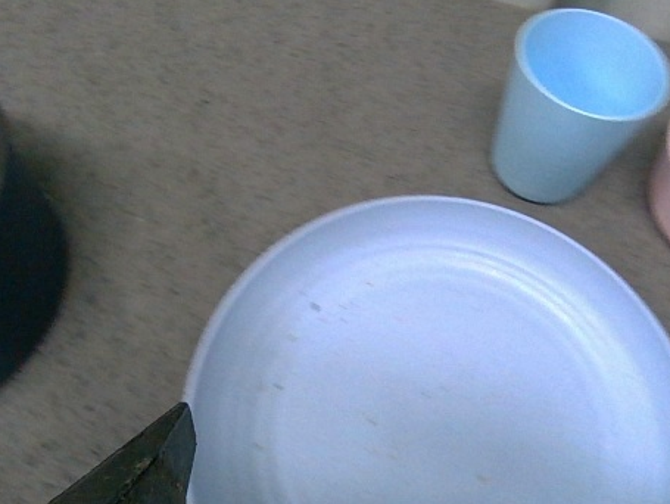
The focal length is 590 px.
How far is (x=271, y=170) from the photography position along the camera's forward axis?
13.38 inches

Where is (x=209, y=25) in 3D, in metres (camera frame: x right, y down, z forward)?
(-0.082, -0.149, 0.403)

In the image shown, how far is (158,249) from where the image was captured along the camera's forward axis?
30.9 centimetres

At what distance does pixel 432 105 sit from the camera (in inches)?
14.76

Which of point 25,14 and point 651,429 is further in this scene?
point 25,14

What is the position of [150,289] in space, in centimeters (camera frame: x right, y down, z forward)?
(-9.1, 1.9, 29.6)

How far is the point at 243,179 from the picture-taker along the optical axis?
0.34m

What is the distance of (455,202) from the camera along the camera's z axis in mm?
292

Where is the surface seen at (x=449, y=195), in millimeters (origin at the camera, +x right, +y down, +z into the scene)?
(66, -32, 336)

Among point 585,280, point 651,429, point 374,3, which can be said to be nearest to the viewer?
point 651,429

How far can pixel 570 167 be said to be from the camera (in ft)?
0.98

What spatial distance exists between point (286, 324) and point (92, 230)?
11.7 cm

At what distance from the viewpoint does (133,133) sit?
350 mm

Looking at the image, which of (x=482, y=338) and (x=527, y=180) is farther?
(x=527, y=180)

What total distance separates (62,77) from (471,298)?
0.28 meters

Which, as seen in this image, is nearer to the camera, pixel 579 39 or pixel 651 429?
pixel 651 429

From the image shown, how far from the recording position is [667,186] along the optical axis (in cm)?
31.1

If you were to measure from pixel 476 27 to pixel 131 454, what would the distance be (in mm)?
404

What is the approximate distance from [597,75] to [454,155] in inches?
3.50

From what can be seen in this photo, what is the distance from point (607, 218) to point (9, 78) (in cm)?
36.2

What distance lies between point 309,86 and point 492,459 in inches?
9.79

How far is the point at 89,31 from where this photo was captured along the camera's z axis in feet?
1.29

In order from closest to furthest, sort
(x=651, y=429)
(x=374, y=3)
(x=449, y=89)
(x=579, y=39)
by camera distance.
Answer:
1. (x=651, y=429)
2. (x=579, y=39)
3. (x=449, y=89)
4. (x=374, y=3)
